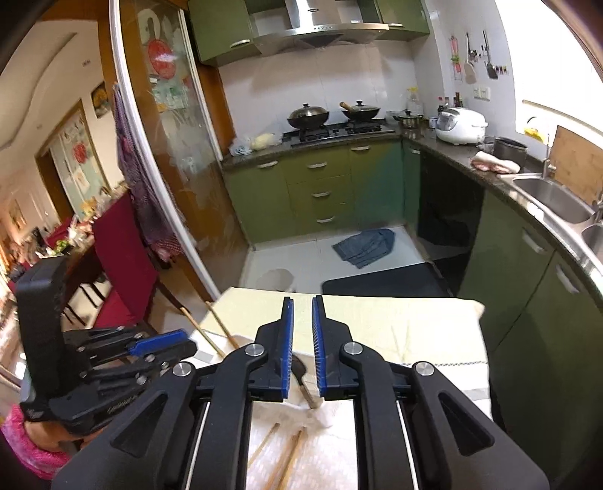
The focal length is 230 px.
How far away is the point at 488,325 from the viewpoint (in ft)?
2.36

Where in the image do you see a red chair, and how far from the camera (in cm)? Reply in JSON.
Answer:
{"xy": [124, 260], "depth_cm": 92.0}

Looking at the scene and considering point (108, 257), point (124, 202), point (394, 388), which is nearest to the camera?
point (394, 388)

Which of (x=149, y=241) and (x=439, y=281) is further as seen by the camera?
(x=439, y=281)

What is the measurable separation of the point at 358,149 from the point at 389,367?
159.6 centimetres

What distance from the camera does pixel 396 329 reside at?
0.39 metres

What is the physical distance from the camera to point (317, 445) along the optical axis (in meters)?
0.25

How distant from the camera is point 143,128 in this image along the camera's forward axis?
29.62 inches

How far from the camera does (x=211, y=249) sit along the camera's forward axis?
131.2cm

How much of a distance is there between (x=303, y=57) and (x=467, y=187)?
1657 mm

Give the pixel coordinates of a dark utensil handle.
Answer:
(299, 368)

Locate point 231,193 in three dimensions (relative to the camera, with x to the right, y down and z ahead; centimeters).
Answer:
(-50.5, -41.5, 165.5)

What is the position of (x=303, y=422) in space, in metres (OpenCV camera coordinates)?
(0.007, 0.269, 0.287)

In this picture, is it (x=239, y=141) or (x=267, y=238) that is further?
(x=267, y=238)

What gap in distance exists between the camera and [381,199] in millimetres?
1669

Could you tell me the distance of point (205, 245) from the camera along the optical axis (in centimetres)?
123.9

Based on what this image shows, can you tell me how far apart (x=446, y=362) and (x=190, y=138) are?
1.49 m

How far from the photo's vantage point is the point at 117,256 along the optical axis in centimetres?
84.8

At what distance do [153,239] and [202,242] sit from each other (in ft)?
1.00
